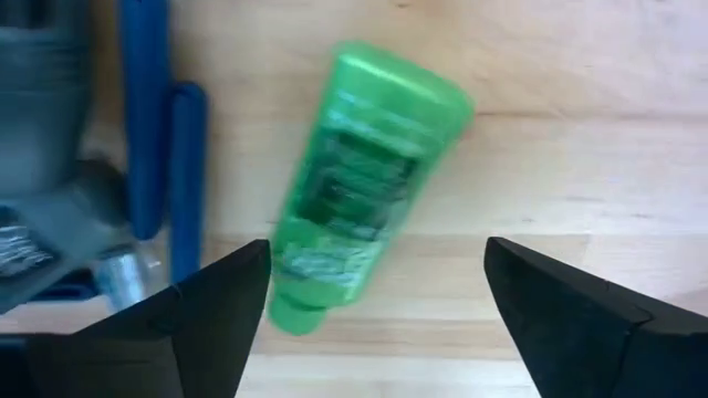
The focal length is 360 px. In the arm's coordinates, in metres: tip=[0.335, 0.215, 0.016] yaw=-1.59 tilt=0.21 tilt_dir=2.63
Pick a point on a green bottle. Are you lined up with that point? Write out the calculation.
Green bottle: pixel (365, 189)
Going straight down, the gripper lands at: (387, 248)
Error right in the picture ≈ -0.007 m
Error up in the picture ≈ 0.021 m
Picture right, in the arm's axes = (cos(yaw), sin(yaw)) = (cos(-1.59), sin(-1.59)) = (-0.019, -1.000)
Picture up, in the arm's axes = (-sin(yaw), cos(yaw)) = (1.000, -0.019)
Move = error right × picture right + error up × picture up = -0.007 × (-0.019, -1.000) + 0.021 × (1.000, -0.019) = (0.021, 0.007) m
Target = tip + move = (0.335, 0.215) + (0.021, 0.007) = (0.356, 0.222) m
Length of the move = √(0.021² + 0.007²) = 0.022 m
Lined up (within 0.02 m)? 0.022 ≥ 0.02, so no
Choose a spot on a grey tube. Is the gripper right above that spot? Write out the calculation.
Grey tube: pixel (45, 221)
Going straight down, the gripper lands at: (387, 248)
Error right in the picture ≈ -0.108 m
Error up in the picture ≈ 0.008 m
Picture right, in the arm's axes = (cos(yaw), sin(yaw)) = (cos(-1.59), sin(-1.59)) = (-0.019, -1.000)
Picture up, in the arm's axes = (-sin(yaw), cos(yaw)) = (1.000, -0.019)
Move = error right × picture right + error up × picture up = -0.108 × (-0.019, -1.000) + 0.008 × (1.000, -0.019) = (0.010, 0.108) m
Target = tip + move = (0.335, 0.215) + (0.010, 0.108) = (0.345, 0.323) m
Length of the move = √(0.010² + 0.108²) = 0.108 m
Lined up (within 0.02 m)? 0.108 ≥ 0.02, so no
